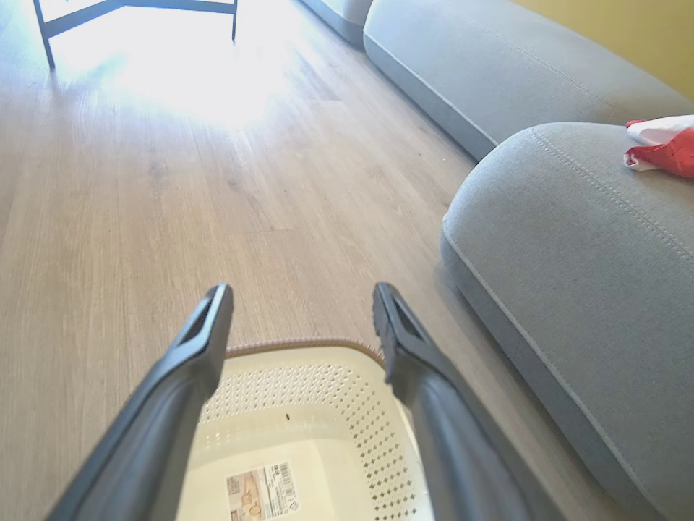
Relative to the camera, the surface at (105, 339) sits at a depth of 494 millimetres.
In the depth comparison of the seat at (614, 305) and the surface at (222, 67), the closer one is the seat at (614, 305).
Measured from the camera, the surface at (390, 263) is 763 millimetres away.
Depth-wise, of the surface at (279, 173) and the surface at (30, 359), the nearer is the surface at (30, 359).
